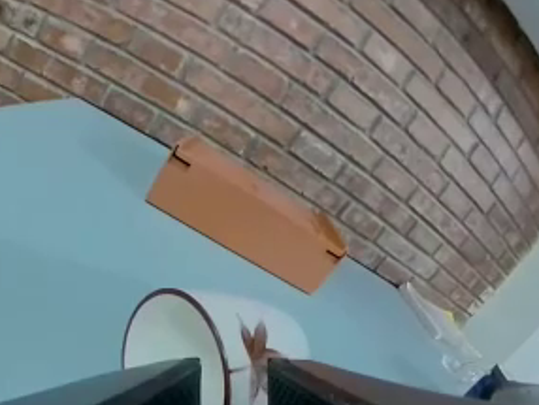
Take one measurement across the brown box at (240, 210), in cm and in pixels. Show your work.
Physical size ≈ 23.3 cm
Endpoints: (164, 164), (333, 266)
Size in pixels = √((333 − 164)² + (266 − 164)²) = 197 px
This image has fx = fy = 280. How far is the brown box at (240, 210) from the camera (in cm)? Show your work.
Depth = focal length × physical size ÷ size in pixels = 280 × 23.3 ÷ 197 = 33.1 cm
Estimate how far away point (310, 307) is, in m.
0.336
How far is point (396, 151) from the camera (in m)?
0.532
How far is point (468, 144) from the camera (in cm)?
51.9
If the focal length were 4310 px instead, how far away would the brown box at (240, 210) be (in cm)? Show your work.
Depth = focal length × physical size ÷ size in pixels = 4310 × 23.3 ÷ 197 = 509.8 cm
